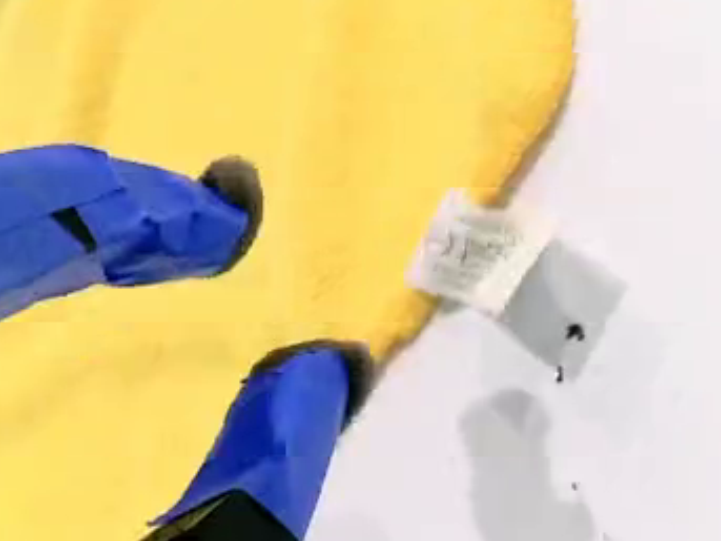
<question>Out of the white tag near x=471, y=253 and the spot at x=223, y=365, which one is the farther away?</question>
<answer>That's the spot at x=223, y=365.</answer>
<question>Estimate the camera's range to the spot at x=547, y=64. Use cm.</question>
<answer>The depth is 18.9 cm.</answer>
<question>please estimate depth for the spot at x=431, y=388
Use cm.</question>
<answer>Approximately 19.6 cm.</answer>
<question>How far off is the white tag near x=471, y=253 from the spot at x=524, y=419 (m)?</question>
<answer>Close to 0.034 m.</answer>
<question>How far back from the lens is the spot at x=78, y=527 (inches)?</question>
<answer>It's 10.1 in away.</answer>
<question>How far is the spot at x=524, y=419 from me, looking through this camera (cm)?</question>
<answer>Looks like 18.1 cm.</answer>
